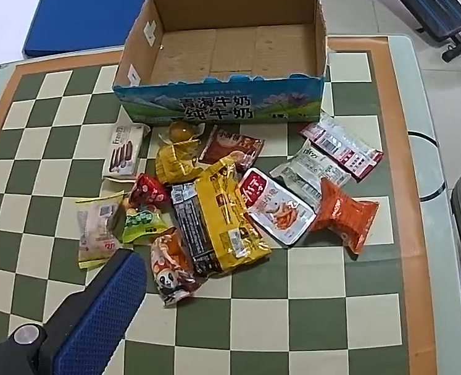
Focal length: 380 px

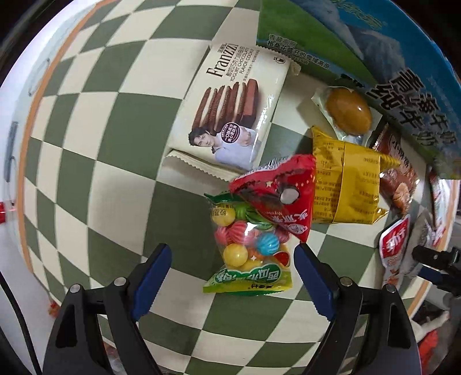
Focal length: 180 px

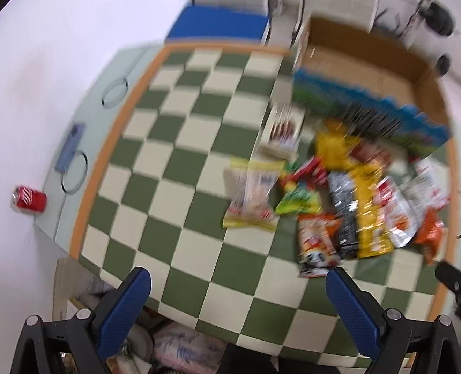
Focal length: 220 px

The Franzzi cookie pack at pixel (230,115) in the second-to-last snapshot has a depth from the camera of 135 mm.
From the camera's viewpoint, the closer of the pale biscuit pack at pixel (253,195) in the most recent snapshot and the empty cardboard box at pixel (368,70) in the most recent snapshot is the pale biscuit pack.
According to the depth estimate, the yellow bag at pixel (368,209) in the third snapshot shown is 289 mm from the camera.
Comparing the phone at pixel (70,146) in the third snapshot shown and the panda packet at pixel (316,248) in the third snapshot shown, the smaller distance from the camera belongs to the panda packet.
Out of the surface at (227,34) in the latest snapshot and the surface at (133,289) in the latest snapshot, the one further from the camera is the surface at (227,34) in the latest snapshot.
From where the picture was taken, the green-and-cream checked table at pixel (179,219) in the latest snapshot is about 355 mm away.
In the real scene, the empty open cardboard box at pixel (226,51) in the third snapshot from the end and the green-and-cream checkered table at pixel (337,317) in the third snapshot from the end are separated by 503 mm, point to point.
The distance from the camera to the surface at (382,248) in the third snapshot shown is 275 mm.
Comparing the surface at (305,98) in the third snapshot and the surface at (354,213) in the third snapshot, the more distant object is the surface at (305,98) in the third snapshot.
